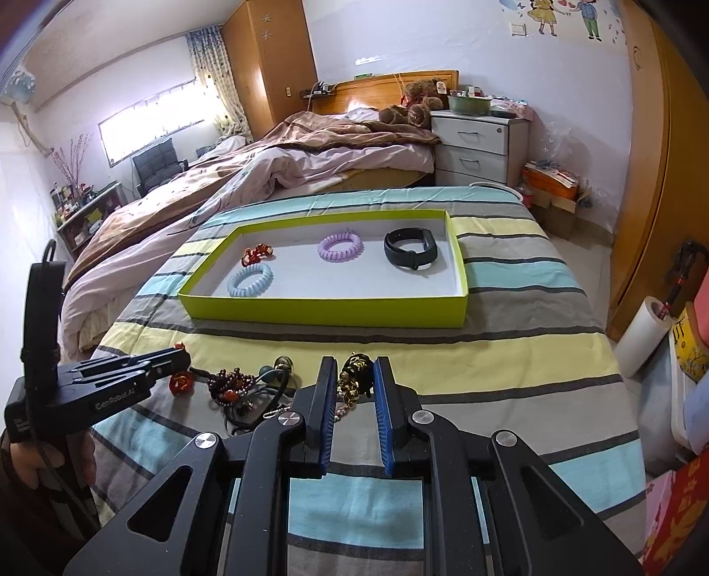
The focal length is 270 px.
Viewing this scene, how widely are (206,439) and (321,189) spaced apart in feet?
3.161

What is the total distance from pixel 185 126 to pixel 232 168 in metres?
1.777

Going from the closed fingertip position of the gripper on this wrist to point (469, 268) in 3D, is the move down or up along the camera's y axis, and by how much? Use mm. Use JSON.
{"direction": "up", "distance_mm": 65}

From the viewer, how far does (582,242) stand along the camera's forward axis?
1054 mm

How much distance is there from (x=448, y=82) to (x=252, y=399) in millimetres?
1769

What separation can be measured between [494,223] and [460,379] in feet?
0.779

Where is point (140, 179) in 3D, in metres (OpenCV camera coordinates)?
(-2.060, -1.145, 1.865)

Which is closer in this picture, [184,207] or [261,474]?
[261,474]

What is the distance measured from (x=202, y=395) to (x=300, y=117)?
7.659 feet

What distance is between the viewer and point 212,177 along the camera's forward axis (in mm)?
1175

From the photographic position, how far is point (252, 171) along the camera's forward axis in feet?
2.432

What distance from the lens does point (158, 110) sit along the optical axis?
175.4 cm

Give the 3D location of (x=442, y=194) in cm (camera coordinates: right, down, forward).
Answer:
(14.3, -16.2, 39.4)

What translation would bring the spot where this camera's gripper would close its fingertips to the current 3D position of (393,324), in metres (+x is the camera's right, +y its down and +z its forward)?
(0.031, -0.015, 0.084)

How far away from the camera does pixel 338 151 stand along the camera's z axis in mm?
1000

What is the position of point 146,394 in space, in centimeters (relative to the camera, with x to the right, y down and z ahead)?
(-13.8, 6.5, 13.5)

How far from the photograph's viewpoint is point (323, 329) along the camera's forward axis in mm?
228

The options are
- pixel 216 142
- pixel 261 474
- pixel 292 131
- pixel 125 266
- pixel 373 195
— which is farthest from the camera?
pixel 216 142

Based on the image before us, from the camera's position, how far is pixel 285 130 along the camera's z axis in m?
1.870

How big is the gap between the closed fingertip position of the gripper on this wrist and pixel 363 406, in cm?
5.5

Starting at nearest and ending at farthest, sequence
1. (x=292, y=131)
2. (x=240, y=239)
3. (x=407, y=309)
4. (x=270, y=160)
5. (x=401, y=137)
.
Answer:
(x=407, y=309), (x=240, y=239), (x=270, y=160), (x=401, y=137), (x=292, y=131)

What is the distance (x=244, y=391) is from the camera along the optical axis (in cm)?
16.9

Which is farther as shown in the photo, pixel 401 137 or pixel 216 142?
pixel 216 142

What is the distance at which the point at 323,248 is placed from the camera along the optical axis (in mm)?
311

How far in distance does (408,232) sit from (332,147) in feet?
2.939

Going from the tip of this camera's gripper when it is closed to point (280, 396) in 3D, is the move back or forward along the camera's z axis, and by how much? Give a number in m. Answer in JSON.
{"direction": "forward", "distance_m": 0.041}

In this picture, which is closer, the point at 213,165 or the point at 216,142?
the point at 213,165
